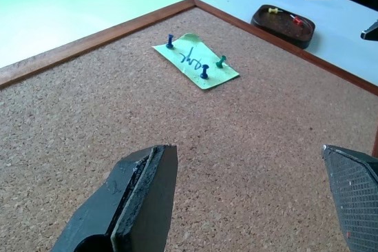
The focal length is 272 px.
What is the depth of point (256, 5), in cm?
44.9
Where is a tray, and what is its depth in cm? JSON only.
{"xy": [282, 35], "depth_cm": 36.9}
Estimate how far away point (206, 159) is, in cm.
19.3
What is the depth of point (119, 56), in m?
0.252
